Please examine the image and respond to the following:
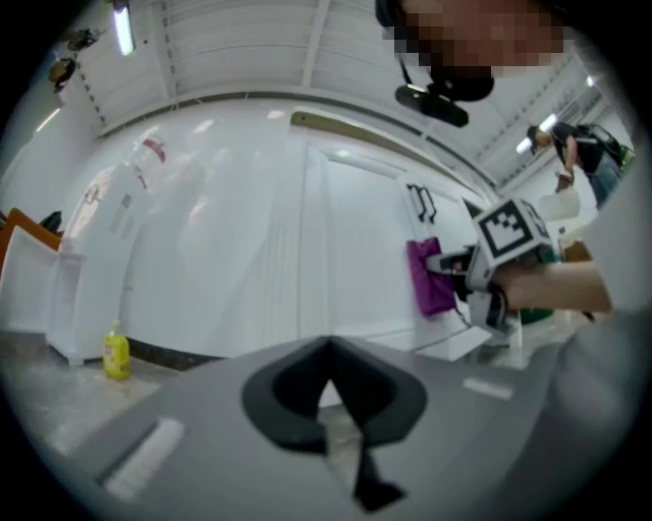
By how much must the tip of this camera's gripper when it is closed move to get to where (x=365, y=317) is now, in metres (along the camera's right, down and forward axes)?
(0.046, 0.030, 0.101)

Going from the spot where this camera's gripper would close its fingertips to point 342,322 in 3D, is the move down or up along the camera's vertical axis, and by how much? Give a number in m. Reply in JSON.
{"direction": "down", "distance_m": 0.031}

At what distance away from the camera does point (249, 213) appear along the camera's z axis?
0.73 meters

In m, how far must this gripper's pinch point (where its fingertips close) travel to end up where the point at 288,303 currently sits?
0.10

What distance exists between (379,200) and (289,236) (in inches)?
8.26

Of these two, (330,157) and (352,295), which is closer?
(352,295)

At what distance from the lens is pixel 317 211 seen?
24.7 cm

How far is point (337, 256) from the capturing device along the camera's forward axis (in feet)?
0.76

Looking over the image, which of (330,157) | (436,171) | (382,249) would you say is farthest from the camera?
(436,171)

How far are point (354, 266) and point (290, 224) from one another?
116 mm

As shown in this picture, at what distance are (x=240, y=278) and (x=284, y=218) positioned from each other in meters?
0.52

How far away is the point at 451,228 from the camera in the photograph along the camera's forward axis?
0.36 meters

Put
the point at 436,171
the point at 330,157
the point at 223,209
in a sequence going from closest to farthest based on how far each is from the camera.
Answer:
the point at 330,157 < the point at 436,171 < the point at 223,209

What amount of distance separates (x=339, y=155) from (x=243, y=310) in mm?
647

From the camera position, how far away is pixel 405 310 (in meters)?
0.23

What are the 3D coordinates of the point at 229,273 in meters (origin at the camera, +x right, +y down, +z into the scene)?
(-0.436, 0.056, 0.608)

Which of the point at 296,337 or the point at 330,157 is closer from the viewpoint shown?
the point at 296,337

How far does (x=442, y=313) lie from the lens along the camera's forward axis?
25.1cm

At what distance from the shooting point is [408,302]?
24.2 cm

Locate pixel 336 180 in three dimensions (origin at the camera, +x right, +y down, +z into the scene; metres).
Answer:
(0.017, -0.164, 0.292)

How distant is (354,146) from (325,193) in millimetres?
223

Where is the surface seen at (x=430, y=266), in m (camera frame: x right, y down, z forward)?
(0.178, 0.010, 0.238)

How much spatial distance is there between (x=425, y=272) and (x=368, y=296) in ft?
0.40

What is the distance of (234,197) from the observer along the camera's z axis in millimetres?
744

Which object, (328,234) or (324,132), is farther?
(324,132)

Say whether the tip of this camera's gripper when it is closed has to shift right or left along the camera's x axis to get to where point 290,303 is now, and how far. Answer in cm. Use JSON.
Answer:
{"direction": "left", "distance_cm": 5.5}

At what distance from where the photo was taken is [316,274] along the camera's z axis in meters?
0.21
